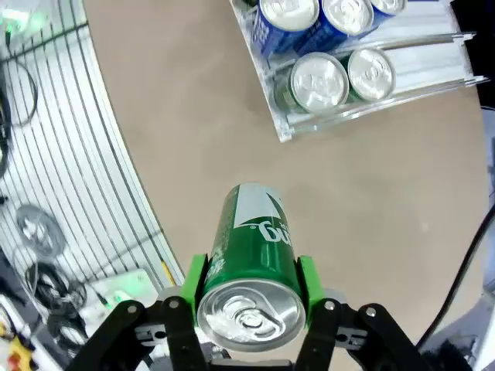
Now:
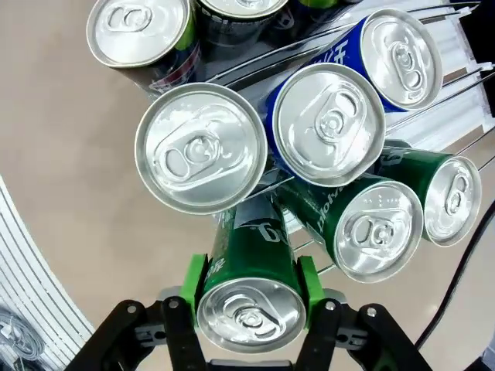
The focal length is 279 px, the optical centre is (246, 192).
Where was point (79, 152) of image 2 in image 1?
[173, 41]
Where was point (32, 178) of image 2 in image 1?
[126, 56]
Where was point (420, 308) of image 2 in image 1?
[413, 219]
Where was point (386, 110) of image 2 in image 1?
[376, 16]
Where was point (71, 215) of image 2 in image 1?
[155, 85]
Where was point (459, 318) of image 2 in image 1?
[448, 248]
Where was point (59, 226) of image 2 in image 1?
[141, 93]
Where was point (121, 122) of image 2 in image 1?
[209, 26]
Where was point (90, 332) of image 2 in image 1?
[119, 228]
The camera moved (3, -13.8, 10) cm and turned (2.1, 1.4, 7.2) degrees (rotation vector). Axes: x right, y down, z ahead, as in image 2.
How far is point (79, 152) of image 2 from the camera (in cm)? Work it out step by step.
In image 1: (173, 41)
Lens distortion: too large to triangulate
Depth ≈ 23.2 cm
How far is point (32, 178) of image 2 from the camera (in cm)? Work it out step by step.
In image 1: (126, 56)
Lens distortion: too large to triangulate
Depth ≈ 23.1 cm
